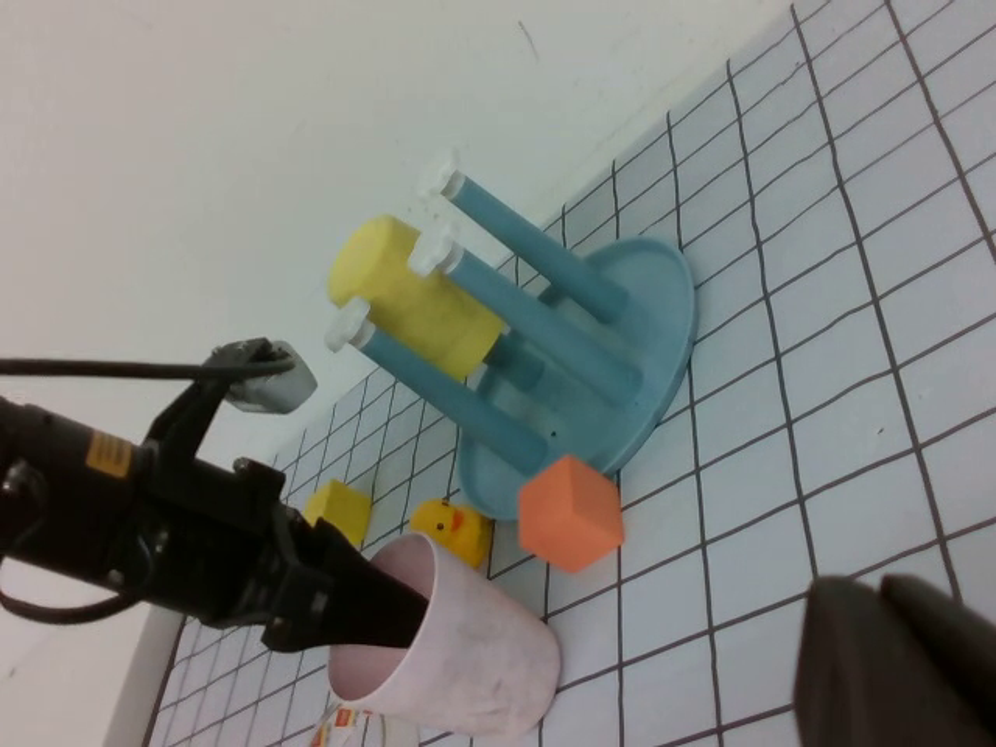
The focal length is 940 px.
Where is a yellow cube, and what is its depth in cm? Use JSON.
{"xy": [344, 506], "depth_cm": 62.1}
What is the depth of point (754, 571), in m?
0.38
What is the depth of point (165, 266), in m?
0.70
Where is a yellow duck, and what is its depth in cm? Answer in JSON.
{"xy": [461, 529], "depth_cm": 50.6}
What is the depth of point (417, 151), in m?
0.64
